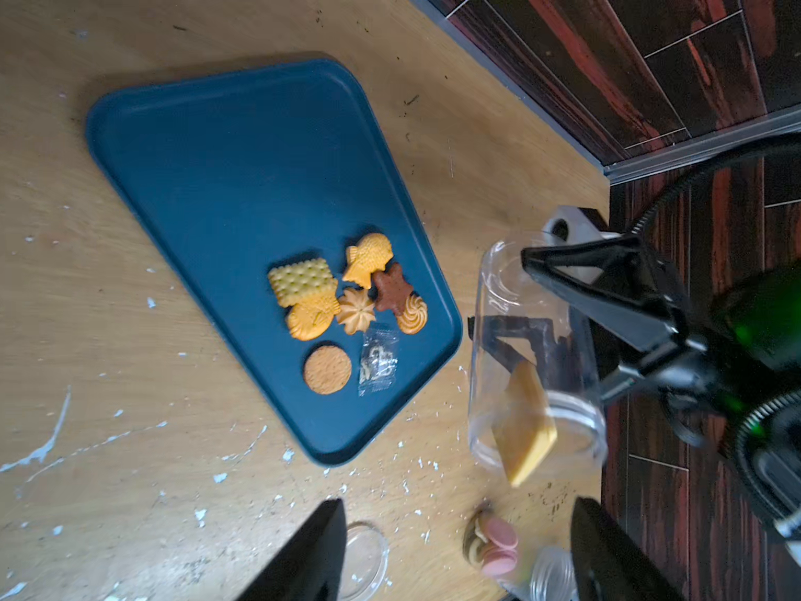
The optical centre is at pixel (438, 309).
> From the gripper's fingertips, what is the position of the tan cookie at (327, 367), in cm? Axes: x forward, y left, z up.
[22.8, 11.5, 0.8]
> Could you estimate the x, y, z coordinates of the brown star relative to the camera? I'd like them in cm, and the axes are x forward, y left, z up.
[35.9, 6.3, 3.4]
